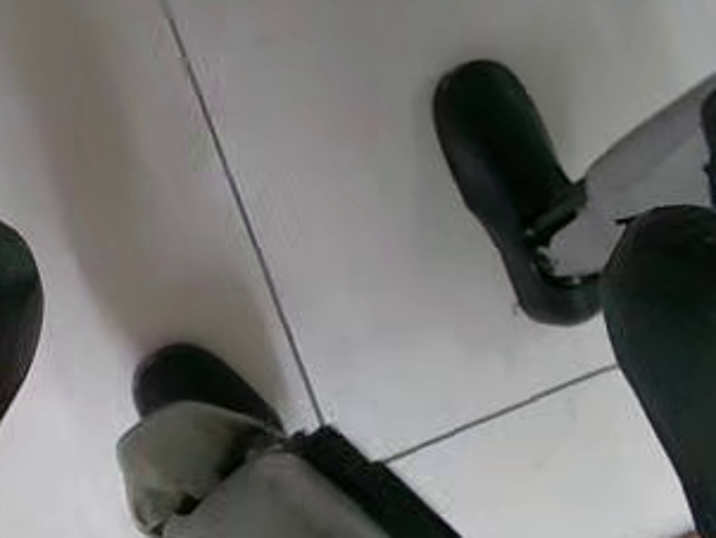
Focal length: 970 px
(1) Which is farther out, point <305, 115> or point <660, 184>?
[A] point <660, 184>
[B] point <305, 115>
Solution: [B] point <305, 115>
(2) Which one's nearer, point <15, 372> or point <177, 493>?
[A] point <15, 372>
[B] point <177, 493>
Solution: [A] point <15, 372>
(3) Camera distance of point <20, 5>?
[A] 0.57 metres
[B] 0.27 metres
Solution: [A] 0.57 metres
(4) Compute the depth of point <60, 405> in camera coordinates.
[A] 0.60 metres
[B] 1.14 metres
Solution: [A] 0.60 metres
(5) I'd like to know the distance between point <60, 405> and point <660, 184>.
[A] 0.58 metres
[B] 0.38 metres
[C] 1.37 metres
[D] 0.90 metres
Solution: [B] 0.38 metres
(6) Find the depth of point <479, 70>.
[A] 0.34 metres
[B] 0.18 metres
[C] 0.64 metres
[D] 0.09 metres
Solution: [C] 0.64 metres
